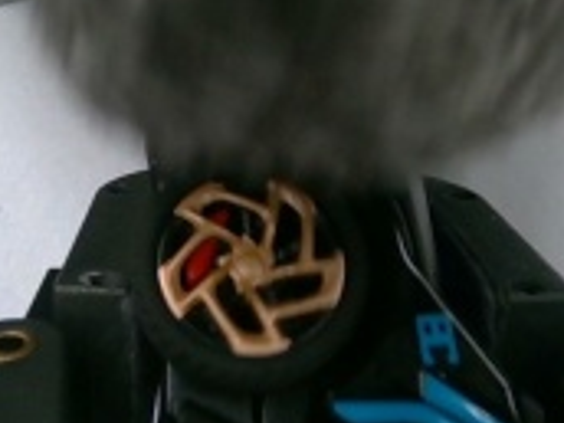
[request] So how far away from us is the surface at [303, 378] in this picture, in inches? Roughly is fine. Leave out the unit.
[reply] 3
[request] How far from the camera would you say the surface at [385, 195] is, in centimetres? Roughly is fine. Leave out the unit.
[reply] 8
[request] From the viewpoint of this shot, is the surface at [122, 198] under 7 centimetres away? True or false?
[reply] false
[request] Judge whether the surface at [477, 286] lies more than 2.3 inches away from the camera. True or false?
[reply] true
